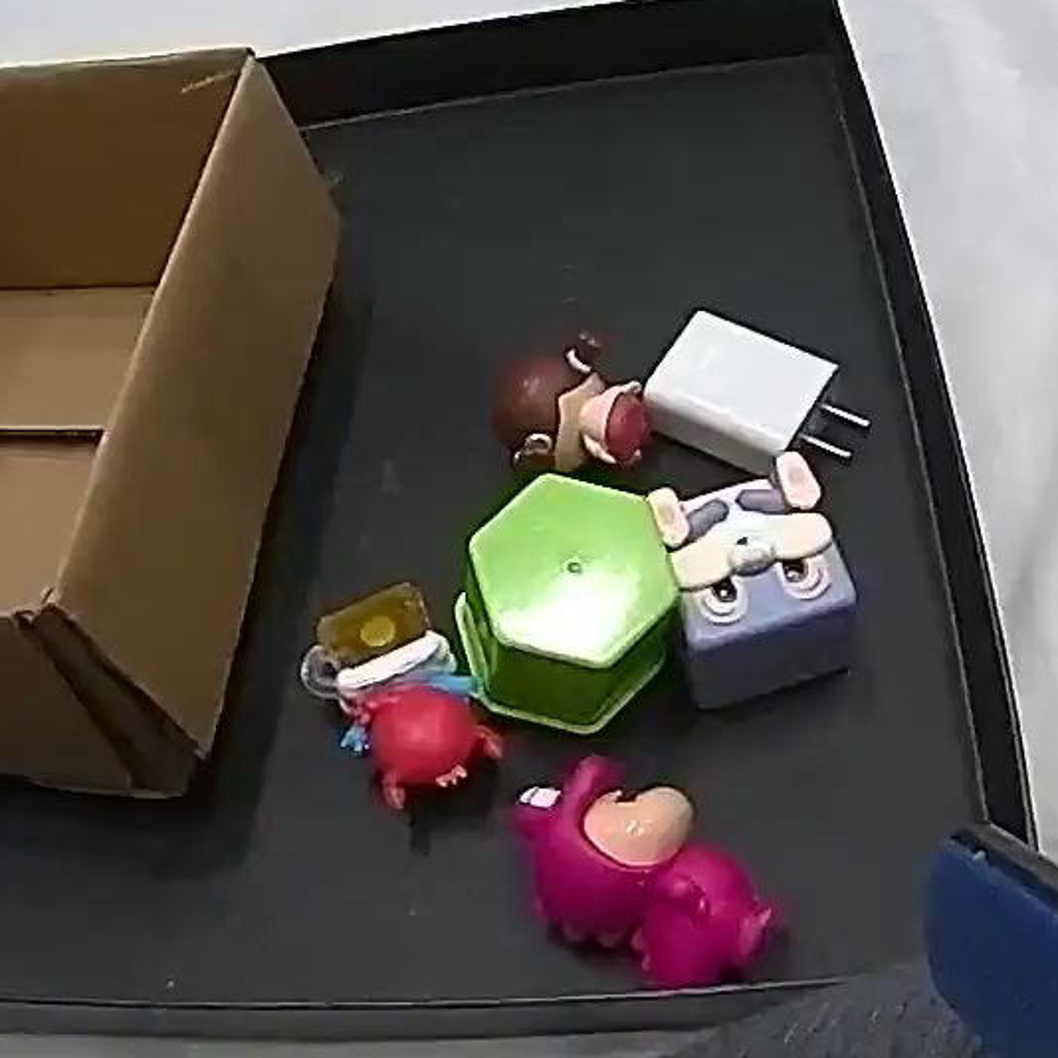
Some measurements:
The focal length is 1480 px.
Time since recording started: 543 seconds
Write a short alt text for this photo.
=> Small colorful toys and a white plug lie in a black tray beside an open cardboard box.
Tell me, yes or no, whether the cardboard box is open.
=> Yes, it's open
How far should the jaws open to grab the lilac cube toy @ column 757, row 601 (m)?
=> 0.041
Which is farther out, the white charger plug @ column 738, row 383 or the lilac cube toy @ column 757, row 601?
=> white charger plug
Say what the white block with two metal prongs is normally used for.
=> Charging electronic devices
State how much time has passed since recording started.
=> 543 seconds have passed since recording started.
